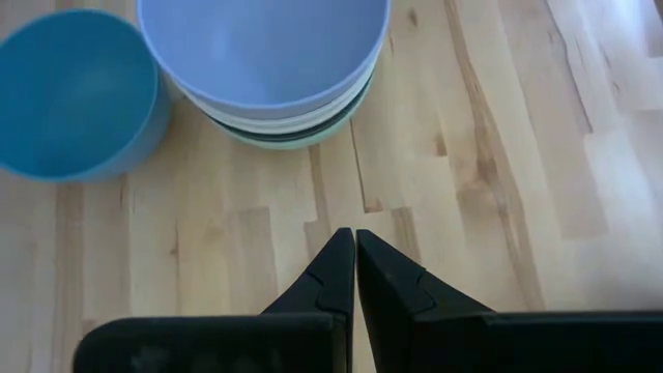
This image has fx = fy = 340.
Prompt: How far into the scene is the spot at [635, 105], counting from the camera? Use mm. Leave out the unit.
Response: 328

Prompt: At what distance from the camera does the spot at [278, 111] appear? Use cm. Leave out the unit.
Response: 19

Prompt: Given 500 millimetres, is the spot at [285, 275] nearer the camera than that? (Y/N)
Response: Y

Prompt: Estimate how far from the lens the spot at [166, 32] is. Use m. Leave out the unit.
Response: 0.20

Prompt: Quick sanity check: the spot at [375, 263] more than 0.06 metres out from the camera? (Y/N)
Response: Y

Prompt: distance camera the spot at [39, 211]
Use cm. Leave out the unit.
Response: 32

